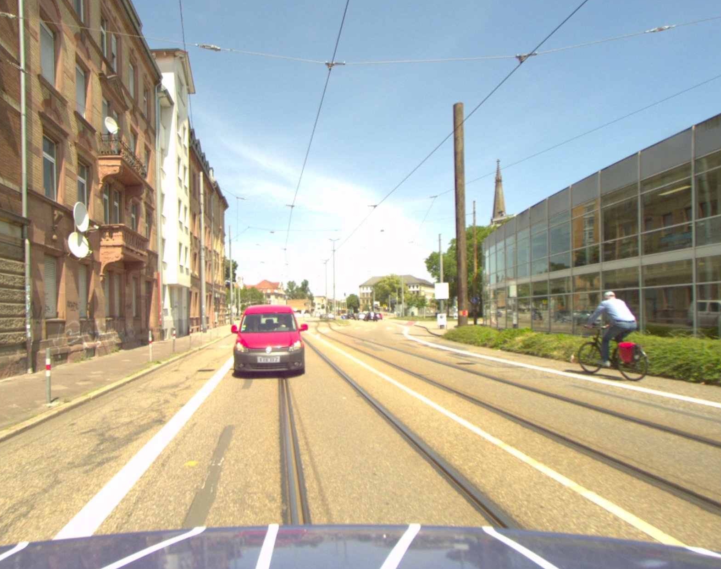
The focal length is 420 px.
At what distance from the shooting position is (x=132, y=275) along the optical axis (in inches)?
665

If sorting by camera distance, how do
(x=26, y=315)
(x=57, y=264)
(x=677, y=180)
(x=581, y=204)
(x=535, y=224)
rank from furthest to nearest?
(x=535, y=224)
(x=581, y=204)
(x=677, y=180)
(x=57, y=264)
(x=26, y=315)

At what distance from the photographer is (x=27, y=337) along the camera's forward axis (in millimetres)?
9018

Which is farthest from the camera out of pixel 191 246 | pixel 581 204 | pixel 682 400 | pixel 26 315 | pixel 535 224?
pixel 191 246

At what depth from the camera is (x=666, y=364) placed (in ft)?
28.6

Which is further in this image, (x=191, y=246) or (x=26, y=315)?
(x=191, y=246)

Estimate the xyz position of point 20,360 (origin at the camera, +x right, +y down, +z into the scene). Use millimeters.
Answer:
(-8580, 1877, 8855)

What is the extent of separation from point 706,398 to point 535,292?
69.2 feet

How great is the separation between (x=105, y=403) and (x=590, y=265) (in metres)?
21.9

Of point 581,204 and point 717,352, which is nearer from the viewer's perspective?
point 717,352

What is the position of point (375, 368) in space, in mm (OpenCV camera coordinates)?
(253, 2389, 11924)

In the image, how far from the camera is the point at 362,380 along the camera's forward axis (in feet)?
32.7

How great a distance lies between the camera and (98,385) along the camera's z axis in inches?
341

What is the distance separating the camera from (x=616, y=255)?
2103 centimetres

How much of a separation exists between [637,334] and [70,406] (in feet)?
35.6

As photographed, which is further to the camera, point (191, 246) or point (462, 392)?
point (191, 246)

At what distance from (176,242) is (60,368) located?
1417 cm

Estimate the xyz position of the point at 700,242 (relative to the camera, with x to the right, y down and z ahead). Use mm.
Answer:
(10220, -1208, 15839)

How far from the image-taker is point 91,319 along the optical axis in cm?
1323

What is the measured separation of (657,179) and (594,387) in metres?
12.2

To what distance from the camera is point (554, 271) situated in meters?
25.9

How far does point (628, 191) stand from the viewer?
1973 cm

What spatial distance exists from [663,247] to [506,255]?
1229 cm
